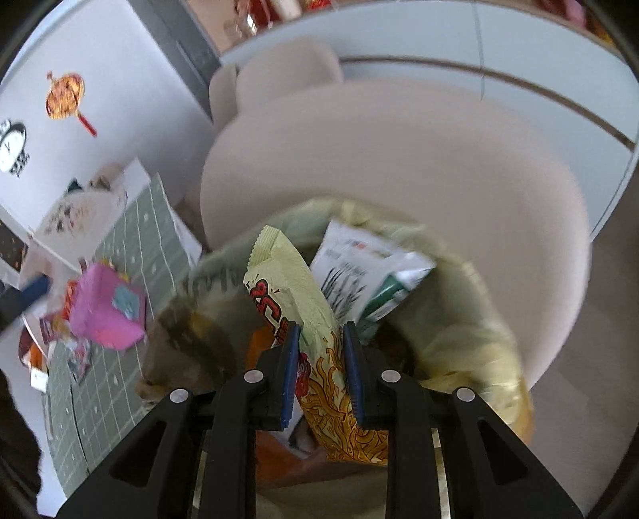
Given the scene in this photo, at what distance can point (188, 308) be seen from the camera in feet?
0.55

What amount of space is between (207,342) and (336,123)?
7.23 inches

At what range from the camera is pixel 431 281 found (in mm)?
136

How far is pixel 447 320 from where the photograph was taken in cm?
12.3

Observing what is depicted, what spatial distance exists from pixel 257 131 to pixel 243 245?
9.5cm

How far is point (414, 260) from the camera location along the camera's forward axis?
134 mm

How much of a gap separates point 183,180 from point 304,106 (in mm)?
2261

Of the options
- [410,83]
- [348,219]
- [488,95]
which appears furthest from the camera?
[488,95]

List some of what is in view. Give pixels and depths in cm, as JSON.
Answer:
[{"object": "pale green noodle snack packet", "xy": [295, 287], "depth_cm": 12.4}, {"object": "yellowish bag", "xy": [482, 343], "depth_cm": 9.3}]

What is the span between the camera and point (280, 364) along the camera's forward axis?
0.08 meters

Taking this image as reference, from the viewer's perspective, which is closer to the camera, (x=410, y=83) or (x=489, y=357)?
(x=489, y=357)

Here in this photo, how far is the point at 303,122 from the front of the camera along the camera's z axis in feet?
0.51

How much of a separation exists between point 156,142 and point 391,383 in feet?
7.51

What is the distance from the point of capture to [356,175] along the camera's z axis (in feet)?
0.52

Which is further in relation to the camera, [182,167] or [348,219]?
[182,167]

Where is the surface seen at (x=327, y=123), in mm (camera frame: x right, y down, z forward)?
(5, -99, 148)

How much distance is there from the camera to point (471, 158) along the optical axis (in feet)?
0.35

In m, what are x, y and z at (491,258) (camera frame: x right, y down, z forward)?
(0.101, -0.006, 0.121)
